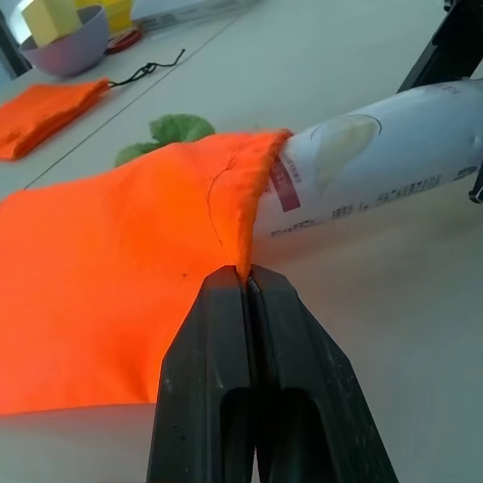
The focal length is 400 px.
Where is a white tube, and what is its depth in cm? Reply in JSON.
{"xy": [420, 140], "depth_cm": 14.0}
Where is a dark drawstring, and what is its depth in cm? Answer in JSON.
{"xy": [150, 66], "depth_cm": 46.5}
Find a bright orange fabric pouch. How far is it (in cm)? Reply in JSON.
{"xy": [10, 131], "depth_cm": 42.5}
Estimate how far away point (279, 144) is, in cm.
15.1
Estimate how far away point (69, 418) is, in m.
0.150
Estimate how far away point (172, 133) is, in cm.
26.4
